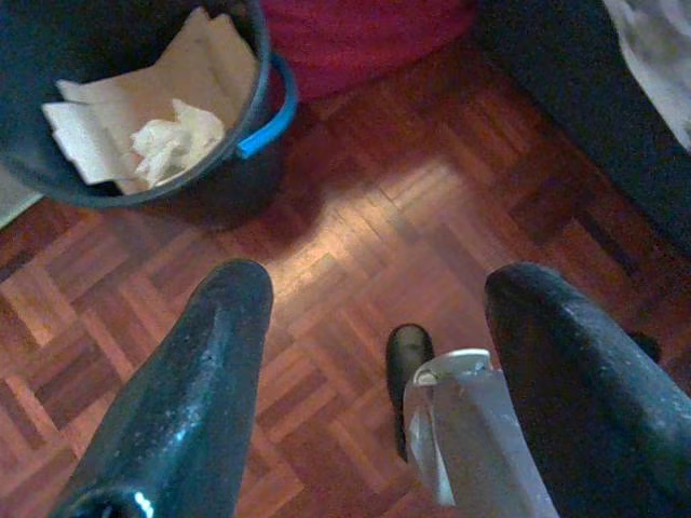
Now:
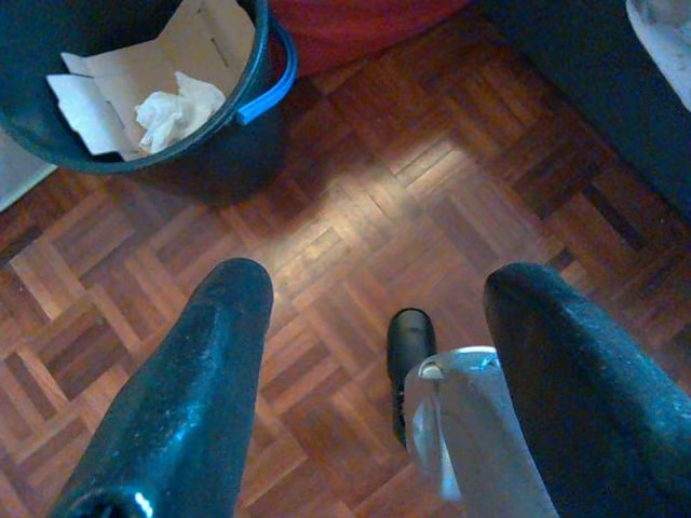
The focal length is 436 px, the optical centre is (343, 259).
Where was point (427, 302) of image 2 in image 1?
[423, 329]
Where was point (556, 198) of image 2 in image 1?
[551, 224]
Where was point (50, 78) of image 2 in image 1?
[45, 106]
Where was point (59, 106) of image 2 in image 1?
[54, 135]
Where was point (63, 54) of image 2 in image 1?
[59, 82]
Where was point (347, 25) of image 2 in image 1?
[344, 53]
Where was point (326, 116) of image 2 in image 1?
[323, 141]
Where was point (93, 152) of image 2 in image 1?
[88, 181]
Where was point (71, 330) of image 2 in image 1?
[62, 357]
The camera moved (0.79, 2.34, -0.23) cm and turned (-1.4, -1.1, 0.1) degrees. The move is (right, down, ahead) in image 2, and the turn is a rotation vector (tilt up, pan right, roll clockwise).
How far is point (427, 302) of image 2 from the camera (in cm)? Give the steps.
Match in image 1: (423, 329)
Lens distortion: small
With the camera's turn undone = (423, 329) rotated by (1.4, 1.1, -0.1) degrees = (431, 318)
Disparity in y = 318 - 302 = 16 px
Pixels from centre = 318 - 259 = 59 px
Depth = (focal length * move down - pixels from centre * move ahead) / disparity = (436 * 2.34 - 59 * (-0.23)) / 16 = (1020.24 - (-13.57)) / 16 = 1033.81 / 16 = 64.6 cm
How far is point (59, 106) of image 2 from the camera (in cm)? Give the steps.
Match in image 1: (54, 135)
Lens distortion: small
With the camera's turn undone = (54, 135) rotated by (1.4, 1.1, -0.1) degrees = (64, 126)
Disparity in y = 126 - 106 = 20 px
Pixels from centre = 126 - 259 = -133 px
Depth = (focal length * move down - pixels from centre * move ahead) / disparity = (436 * 2.34 - (-133) * (-0.23)) / 20 = (1020.24 - 30.59) / 20 = 989.65 / 20 = 49.5 cm
